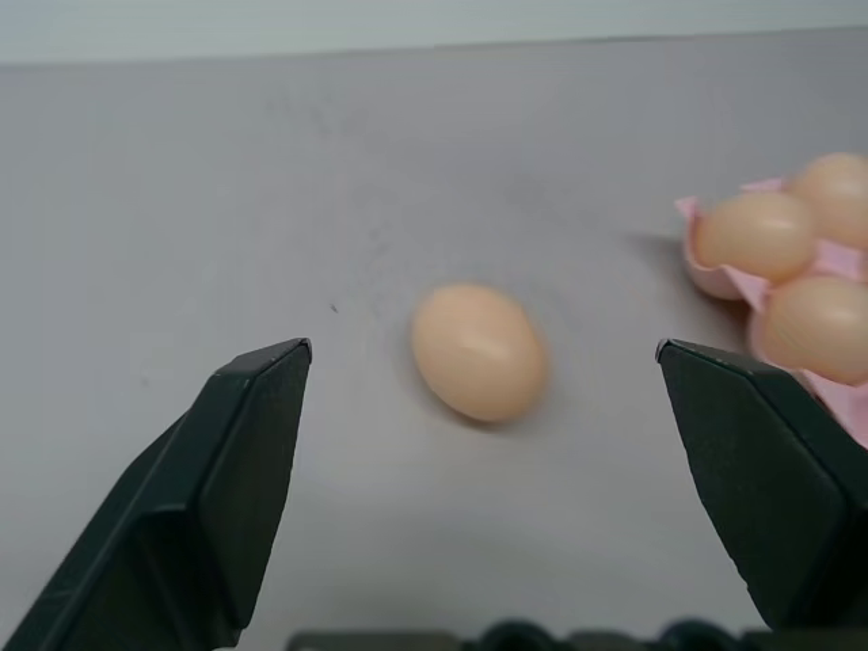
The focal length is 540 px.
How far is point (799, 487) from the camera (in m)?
0.064
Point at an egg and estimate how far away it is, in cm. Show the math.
Location: (480, 353)
Edge pixels: (438, 290), (519, 415)
Apparent size = sqrt((519 - 438)^2 + (415 - 290)^2) = 149 px
Actual size ≈ 4.6 cm
Distance from the camera = focal length * actual size / apparent size = 540 * 4.6 / 149 = 16.7 cm
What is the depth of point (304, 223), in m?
0.215
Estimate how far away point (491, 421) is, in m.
0.166
